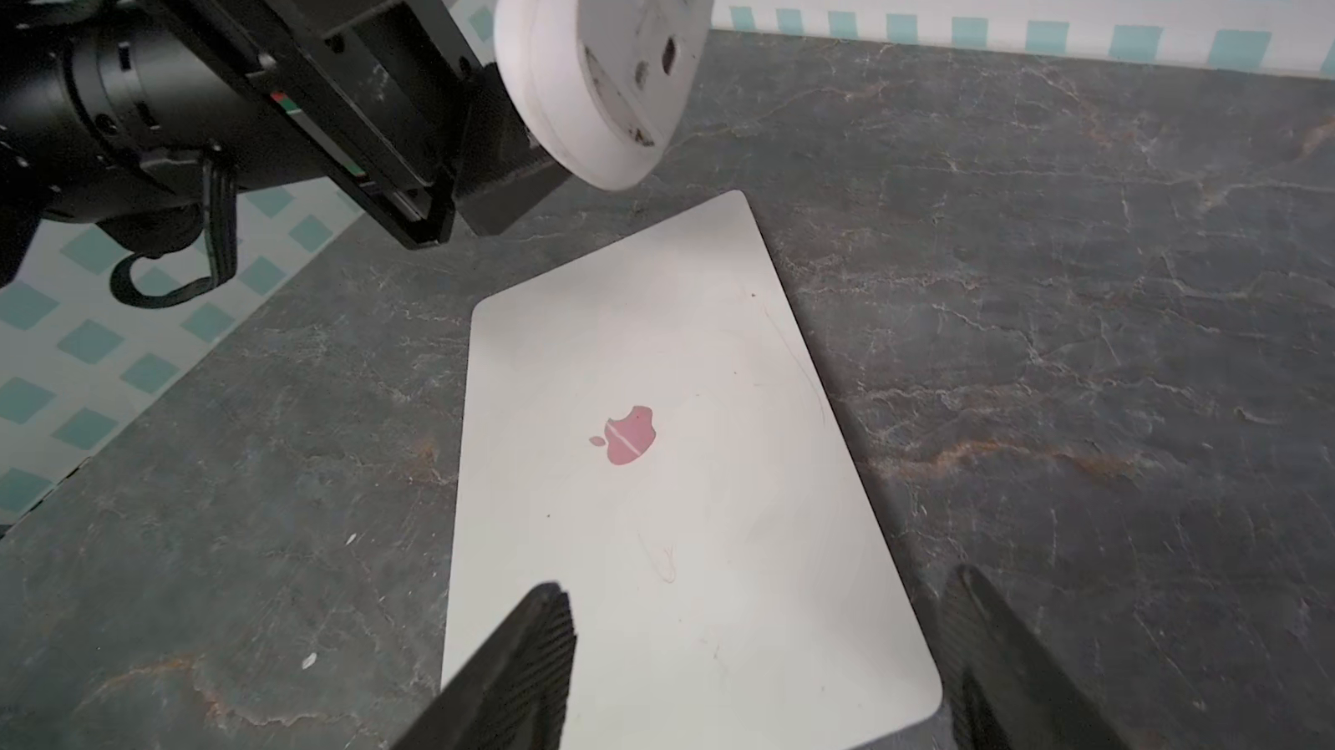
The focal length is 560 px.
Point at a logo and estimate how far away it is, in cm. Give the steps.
Location: (626, 436)
Edges: (607, 455), (651, 411)
Span in the image = √((651 − 607)² + (455 − 411)²) = 62 px
Actual span ≈ 3.3 cm
Distance from the camera = focal length × actual span / span in the image = 560 × 3.3 / 62 = 29.8 cm
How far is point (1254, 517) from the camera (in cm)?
22.4
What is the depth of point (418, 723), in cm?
6.7
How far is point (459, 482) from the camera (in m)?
0.331
